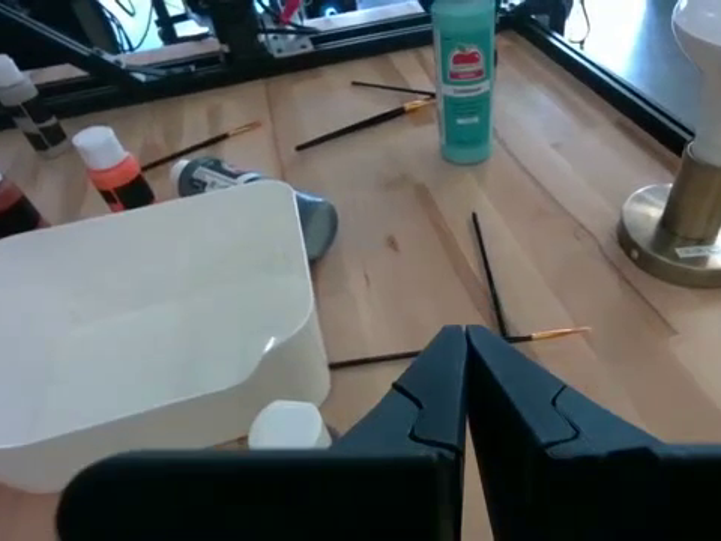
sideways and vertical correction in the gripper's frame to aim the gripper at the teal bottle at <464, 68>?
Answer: Right 1.9 centimetres and up 6.6 centimetres.
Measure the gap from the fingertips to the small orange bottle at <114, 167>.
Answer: 35.3 centimetres.
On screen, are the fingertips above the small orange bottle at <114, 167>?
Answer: No.
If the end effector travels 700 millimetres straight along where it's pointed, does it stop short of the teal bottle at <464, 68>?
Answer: No.
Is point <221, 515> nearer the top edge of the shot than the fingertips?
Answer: No.
